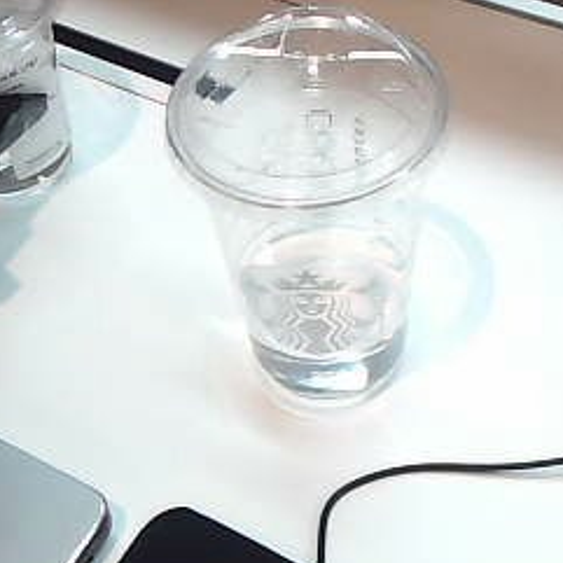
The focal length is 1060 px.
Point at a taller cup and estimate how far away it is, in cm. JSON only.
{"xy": [309, 117], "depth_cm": 35.1}
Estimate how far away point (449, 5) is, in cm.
62.3
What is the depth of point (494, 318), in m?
0.47
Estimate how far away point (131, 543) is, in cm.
40.6
